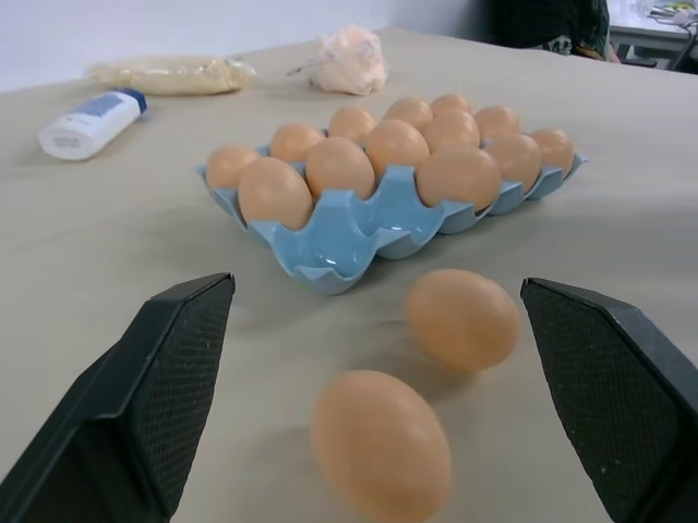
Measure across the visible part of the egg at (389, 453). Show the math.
True span ≈ 4.9 cm
Edge pixels: (322, 392), (444, 503)
Apparent span = √((444 - 322)² + (503 - 392)²) = 165 px
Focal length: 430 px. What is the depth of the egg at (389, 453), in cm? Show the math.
Depth = focal length · true span / apparent span = 430 · 4.9 / 165 = 12.8 cm
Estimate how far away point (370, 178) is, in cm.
25.3
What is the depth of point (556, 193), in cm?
32.1
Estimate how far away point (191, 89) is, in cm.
53.8
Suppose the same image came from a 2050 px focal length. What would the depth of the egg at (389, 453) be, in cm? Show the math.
Depth = focal length · true span / apparent span = 2050 · 4.9 / 165 = 60.9 cm
